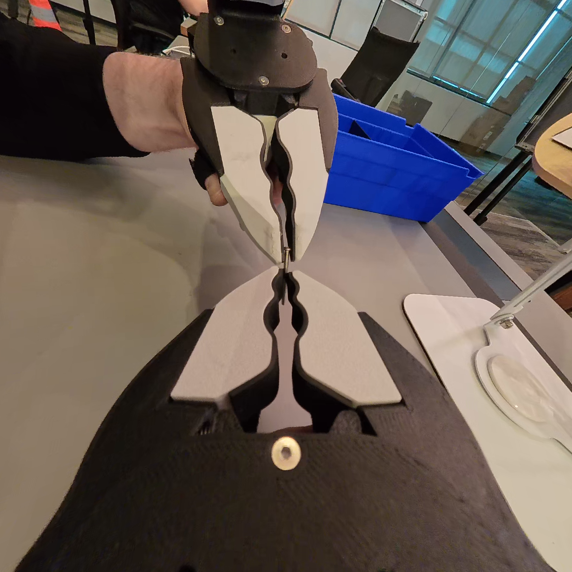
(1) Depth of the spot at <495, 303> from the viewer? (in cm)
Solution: The spot at <495, 303> sits about 33.8 centimetres away.
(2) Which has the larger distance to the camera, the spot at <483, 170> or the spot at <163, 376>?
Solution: The spot at <483, 170>, by depth.
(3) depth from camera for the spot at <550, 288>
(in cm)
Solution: That's 143.2 centimetres.
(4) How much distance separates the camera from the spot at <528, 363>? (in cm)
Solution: Roughly 26.7 centimetres.
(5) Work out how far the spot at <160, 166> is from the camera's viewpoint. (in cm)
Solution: Roughly 31.2 centimetres from the viewpoint.
